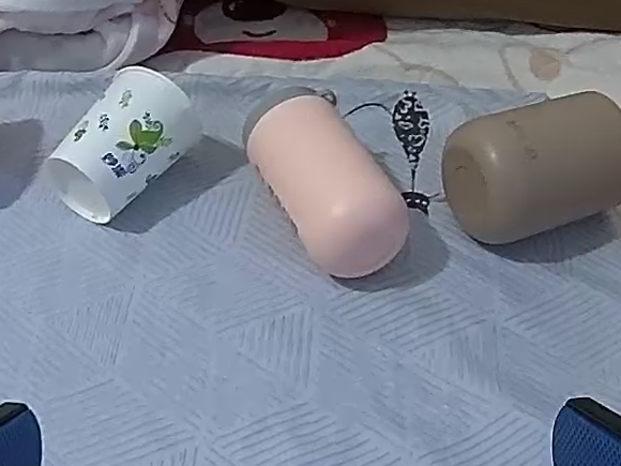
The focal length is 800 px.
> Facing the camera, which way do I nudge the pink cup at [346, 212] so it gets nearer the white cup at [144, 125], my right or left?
right
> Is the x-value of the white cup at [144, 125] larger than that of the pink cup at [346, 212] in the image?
no
